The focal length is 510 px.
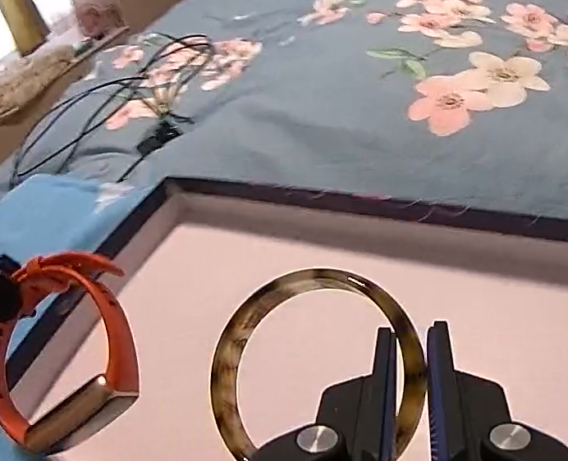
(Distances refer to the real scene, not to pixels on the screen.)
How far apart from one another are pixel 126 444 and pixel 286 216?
6.02 inches

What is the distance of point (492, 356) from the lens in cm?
19.1

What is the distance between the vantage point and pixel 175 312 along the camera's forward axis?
282 mm

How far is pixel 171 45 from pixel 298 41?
1.678 feet

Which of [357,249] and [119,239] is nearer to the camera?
[357,249]

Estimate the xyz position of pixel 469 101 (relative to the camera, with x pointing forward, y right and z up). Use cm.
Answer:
(43.7, 17.0, 12.2)

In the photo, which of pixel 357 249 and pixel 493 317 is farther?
pixel 357 249

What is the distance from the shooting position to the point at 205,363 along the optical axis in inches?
9.69

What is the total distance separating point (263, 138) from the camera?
51.4 cm

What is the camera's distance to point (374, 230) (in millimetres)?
256

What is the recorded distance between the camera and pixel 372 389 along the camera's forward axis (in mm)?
91

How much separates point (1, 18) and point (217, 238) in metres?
2.549

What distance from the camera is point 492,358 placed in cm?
19.1

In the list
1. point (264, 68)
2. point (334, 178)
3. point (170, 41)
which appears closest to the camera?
point (334, 178)

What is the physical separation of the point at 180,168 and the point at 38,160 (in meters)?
0.493

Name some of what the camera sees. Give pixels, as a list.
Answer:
- tortoiseshell bangle (267,301)

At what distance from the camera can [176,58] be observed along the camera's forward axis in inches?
39.26

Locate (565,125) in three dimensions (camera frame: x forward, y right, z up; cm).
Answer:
(38.0, 24.0, 9.2)
